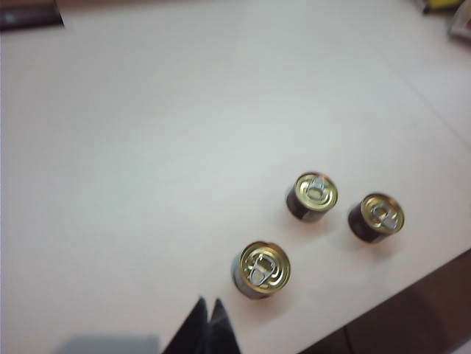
### Check: the red can at pixel <262, 268> lies to the left of the end effector?
No

### How far does the hand need to go straight ahead to be even with the red can at pixel <262, 268>?
Roughly 18.7 centimetres

